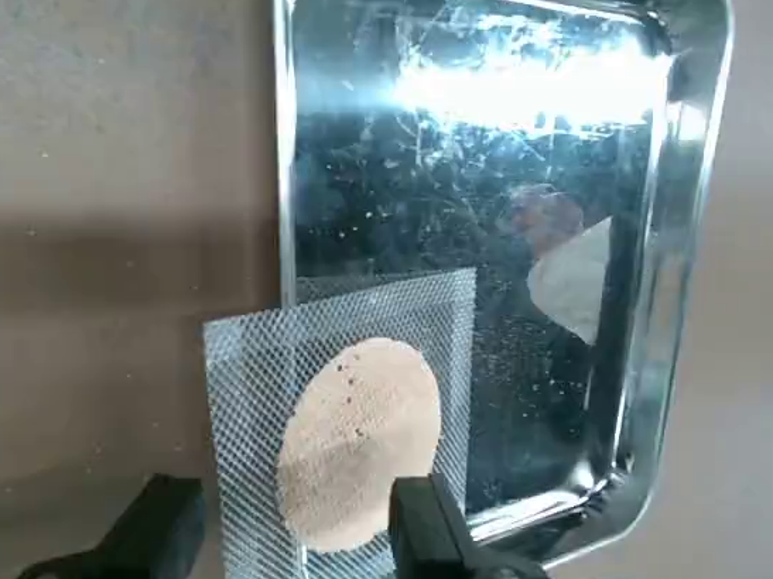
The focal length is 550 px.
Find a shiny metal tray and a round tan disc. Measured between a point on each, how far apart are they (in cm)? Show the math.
Shiny metal tray: pixel (287, 188), depth: about 18.1 cm
Round tan disc: pixel (359, 444), depth: about 20.1 cm
Gap across the image: about 9.3 cm
Depth gap = 20.1 - 18.1 = 2.0 cm
Distance = sqrt(gap across the image^2 + depth gap^2) = sqrt(9.3^2 + 2.0^2) = 9.5 cm
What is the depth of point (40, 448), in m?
0.171
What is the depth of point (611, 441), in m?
0.290
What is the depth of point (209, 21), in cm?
16.3
